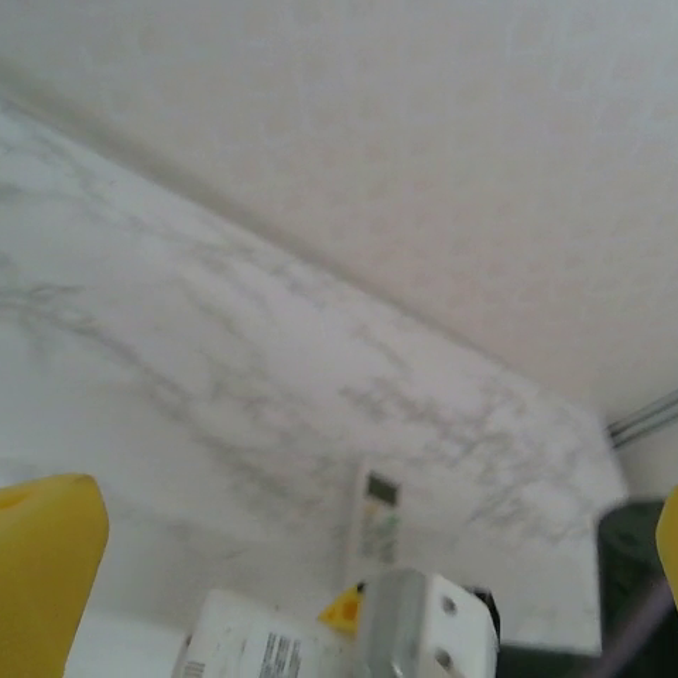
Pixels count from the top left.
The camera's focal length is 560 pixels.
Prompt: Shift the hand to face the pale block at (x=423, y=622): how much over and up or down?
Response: 15 mm to the right, 126 mm down.

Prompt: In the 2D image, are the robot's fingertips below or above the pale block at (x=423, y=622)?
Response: Above.

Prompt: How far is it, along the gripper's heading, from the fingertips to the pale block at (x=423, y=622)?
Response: 61 mm.

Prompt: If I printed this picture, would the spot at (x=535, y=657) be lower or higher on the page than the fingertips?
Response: Lower.

